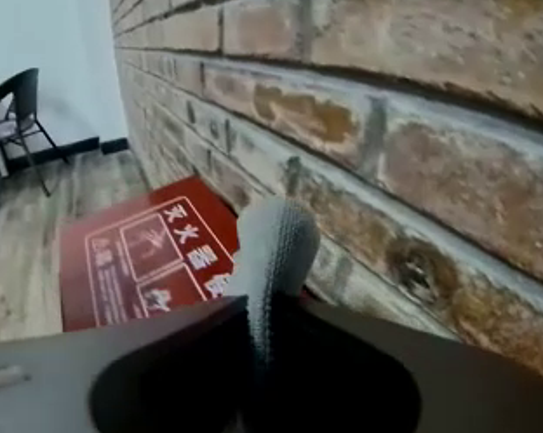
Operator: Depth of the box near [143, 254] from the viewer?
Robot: 24.4 centimeters.
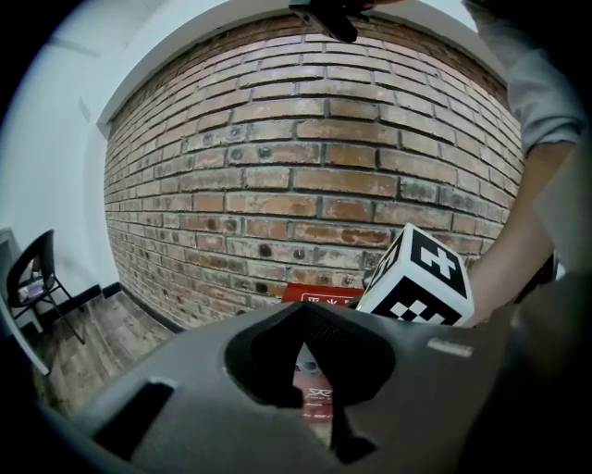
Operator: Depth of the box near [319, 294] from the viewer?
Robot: 29.5 centimeters.
